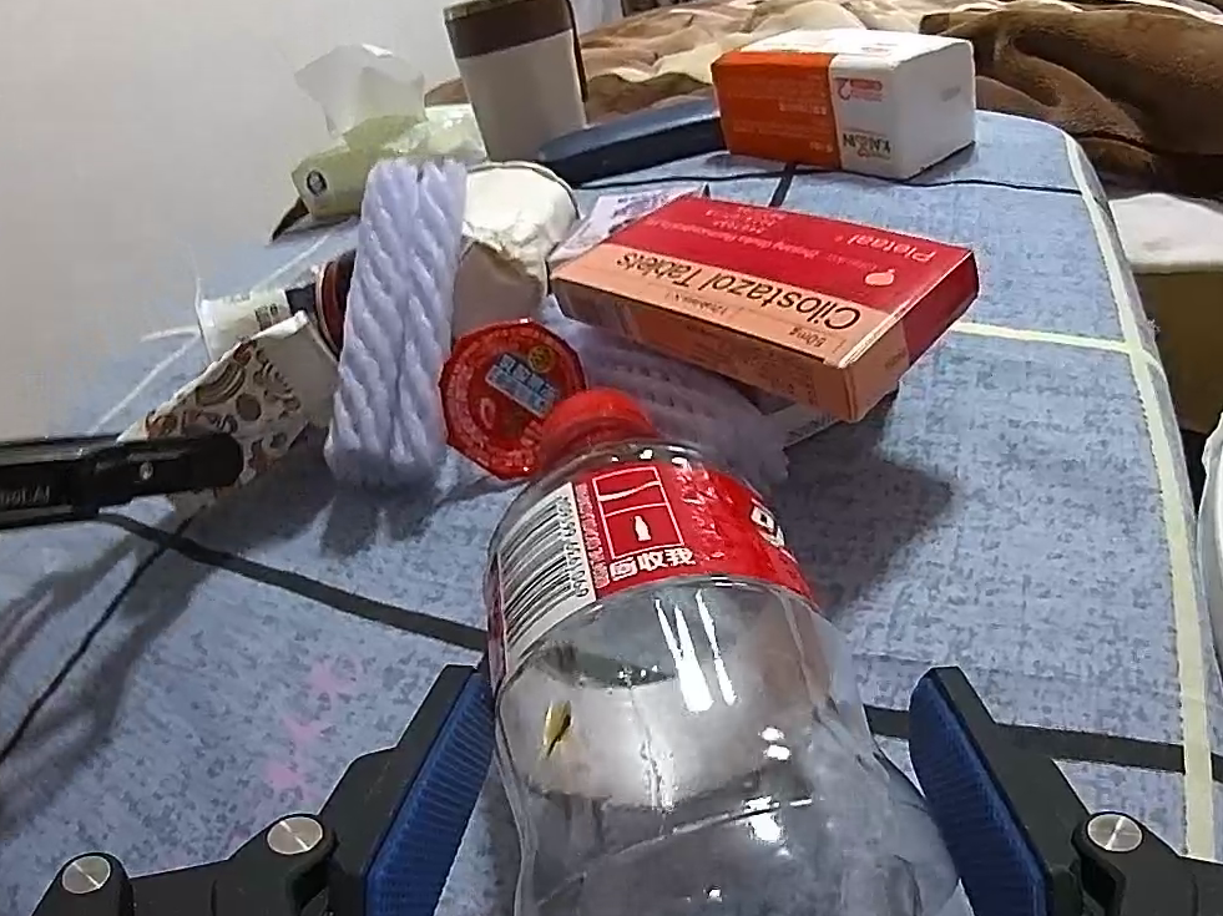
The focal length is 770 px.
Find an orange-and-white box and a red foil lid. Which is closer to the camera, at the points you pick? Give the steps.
Orange-and-white box: at (843, 100), depth ≈ 36.0 cm
Red foil lid: at (513, 394), depth ≈ 22.6 cm
Depths: 22.6 < 36.0
Closer to the camera: red foil lid
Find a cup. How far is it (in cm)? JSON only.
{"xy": [238, 400], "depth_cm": 23.4}
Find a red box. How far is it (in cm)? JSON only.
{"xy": [776, 293], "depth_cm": 18.4}
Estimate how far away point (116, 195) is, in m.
1.026
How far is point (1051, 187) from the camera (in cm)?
34.3
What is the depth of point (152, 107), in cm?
103.8
